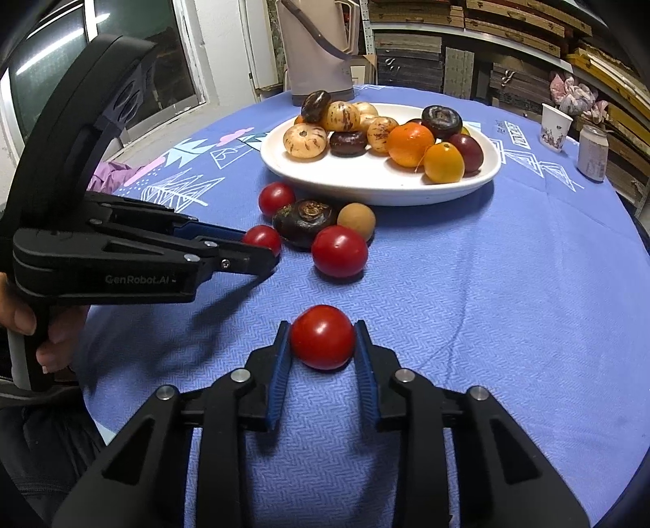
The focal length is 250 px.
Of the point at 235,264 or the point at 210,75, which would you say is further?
the point at 210,75

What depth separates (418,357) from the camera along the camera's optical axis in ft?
0.37

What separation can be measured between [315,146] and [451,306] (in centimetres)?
19.9

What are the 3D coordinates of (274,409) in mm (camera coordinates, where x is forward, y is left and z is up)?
(72, 16, -47)

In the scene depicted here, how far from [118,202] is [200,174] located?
211 millimetres

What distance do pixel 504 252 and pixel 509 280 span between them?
0.091ft

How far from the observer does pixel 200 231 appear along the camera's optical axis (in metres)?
0.15

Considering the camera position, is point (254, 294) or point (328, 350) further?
point (254, 294)

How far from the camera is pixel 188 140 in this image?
1.413 ft

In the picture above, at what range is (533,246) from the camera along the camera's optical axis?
146 mm

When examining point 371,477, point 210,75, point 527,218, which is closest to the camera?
point 371,477

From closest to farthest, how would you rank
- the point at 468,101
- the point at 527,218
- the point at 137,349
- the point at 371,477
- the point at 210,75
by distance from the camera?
the point at 371,477
the point at 137,349
the point at 527,218
the point at 468,101
the point at 210,75

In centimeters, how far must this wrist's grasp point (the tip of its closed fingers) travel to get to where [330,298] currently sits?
2.4

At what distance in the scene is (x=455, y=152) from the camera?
16.9 cm

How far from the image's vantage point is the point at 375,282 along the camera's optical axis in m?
0.15

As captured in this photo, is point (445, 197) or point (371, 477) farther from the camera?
point (445, 197)

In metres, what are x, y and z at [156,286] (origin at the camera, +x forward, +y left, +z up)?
(0.076, 0.059, -0.007)

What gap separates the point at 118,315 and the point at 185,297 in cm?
13.4

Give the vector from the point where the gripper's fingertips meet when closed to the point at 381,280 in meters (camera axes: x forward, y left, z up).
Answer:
(0.019, -0.035, 0.028)

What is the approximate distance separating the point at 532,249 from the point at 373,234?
134mm

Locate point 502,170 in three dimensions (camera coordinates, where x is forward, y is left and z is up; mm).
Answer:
(225, -218, 117)

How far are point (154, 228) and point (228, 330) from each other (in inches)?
3.24

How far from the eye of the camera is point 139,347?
0.433 feet

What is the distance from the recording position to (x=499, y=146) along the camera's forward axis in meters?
0.27

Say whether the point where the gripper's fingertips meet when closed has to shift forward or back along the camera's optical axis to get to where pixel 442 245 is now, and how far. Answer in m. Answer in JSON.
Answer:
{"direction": "forward", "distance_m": 0.031}

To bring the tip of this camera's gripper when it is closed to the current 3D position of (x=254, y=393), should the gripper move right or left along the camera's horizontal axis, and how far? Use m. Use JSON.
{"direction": "left", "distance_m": 0.023}

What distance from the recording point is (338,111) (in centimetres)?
22.5
